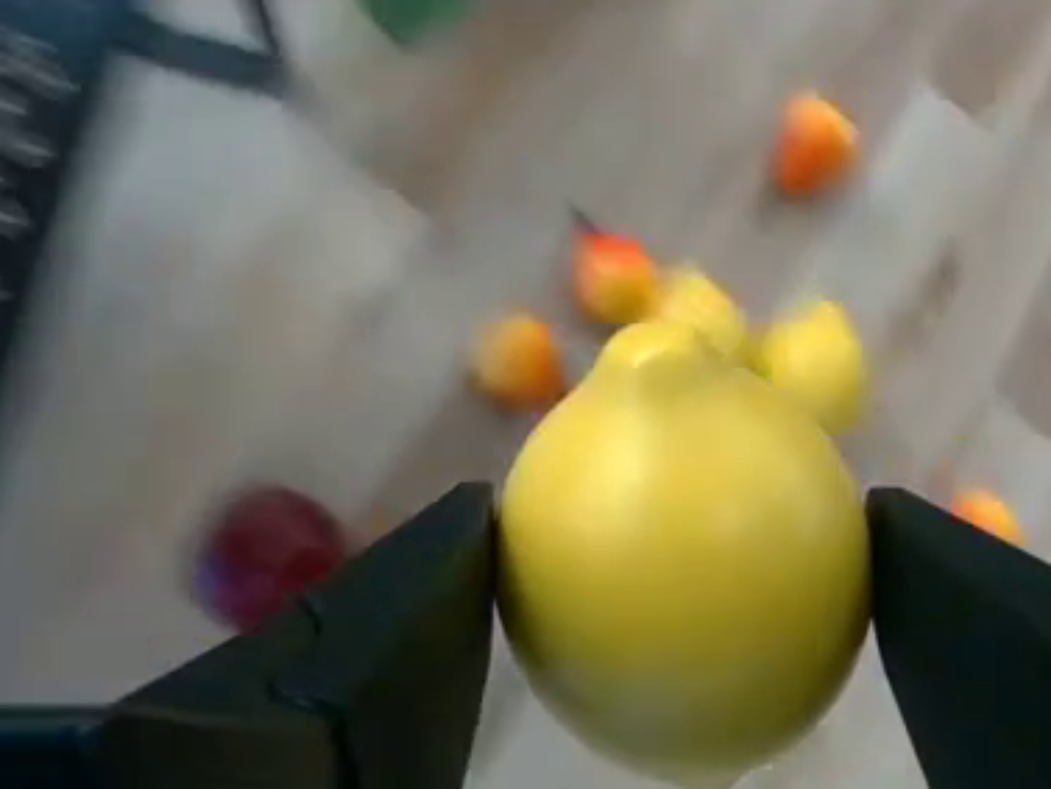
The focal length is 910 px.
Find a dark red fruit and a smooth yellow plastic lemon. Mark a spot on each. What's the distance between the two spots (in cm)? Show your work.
Dark red fruit: pixel (274, 547), depth ~ 27.6 cm
Smooth yellow plastic lemon: pixel (684, 519), depth ~ 8.7 cm
Gap across the image ~ 11.4 cm
Depth gap = 27.6 - 8.7 = 18.9 cm
Distance = sqrt(gap across the image**2 + depth gap**2) = sqrt(11.4**2 + 18.9**2) = 22.1 cm
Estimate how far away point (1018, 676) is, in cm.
7.4
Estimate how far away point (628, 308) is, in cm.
32.5
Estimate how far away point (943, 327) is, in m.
0.368
